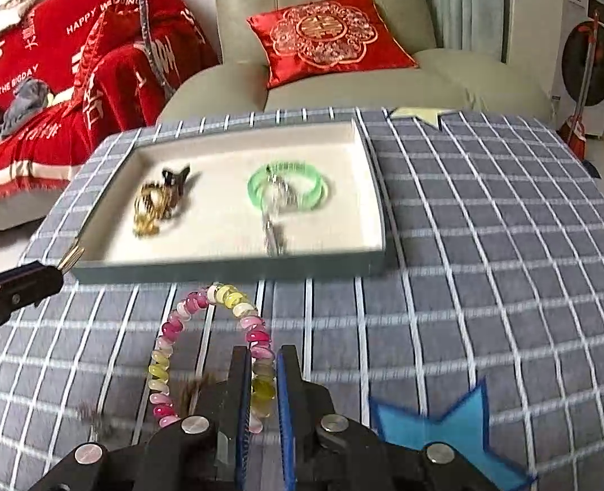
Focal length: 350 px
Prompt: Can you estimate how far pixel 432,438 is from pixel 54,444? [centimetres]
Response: around 27.6 centimeters

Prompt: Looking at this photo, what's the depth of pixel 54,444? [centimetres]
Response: around 18.4 centimeters

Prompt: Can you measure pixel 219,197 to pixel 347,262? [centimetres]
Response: around 16.8 centimeters

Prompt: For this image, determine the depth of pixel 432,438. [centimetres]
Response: around 18.3 centimeters

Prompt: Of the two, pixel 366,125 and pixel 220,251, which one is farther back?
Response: pixel 366,125

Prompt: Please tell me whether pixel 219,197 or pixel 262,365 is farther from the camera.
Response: pixel 219,197

